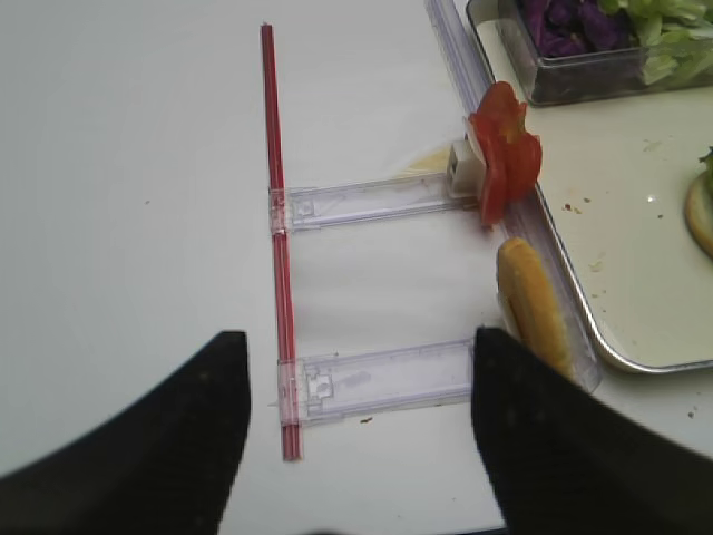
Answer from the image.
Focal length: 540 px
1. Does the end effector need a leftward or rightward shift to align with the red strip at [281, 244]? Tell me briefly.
That's left.
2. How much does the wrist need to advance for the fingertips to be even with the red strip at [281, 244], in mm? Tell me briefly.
262 millimetres along the approach axis.
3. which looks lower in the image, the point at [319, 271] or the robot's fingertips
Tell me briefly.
The robot's fingertips are lower in the image.
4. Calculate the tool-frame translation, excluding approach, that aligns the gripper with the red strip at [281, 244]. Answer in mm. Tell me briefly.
It's 53 millimetres left and 74 millimetres down.
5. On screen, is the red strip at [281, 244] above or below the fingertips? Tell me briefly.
In the image, the red strip at [281, 244] is above the fingertips.
